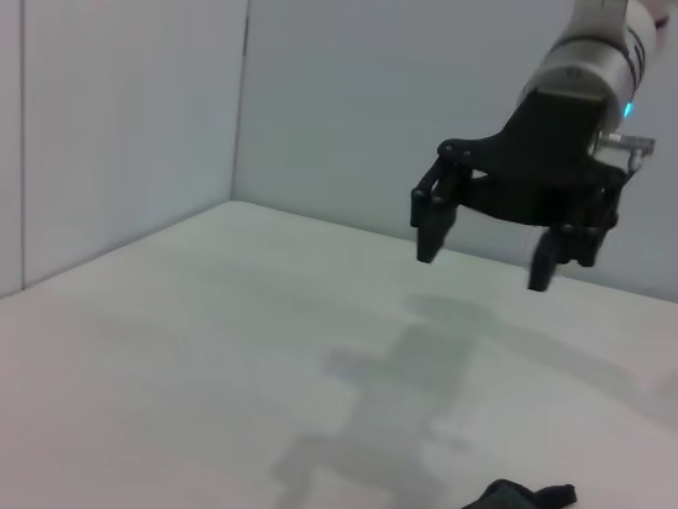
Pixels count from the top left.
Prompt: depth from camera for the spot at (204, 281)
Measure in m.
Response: 0.697

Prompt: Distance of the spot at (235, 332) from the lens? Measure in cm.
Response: 60.4

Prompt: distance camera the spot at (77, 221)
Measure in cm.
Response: 67.3

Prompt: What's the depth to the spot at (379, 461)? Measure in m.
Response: 0.468

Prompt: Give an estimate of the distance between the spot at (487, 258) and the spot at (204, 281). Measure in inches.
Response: 14.1

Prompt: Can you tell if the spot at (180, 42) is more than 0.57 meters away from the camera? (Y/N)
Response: Y

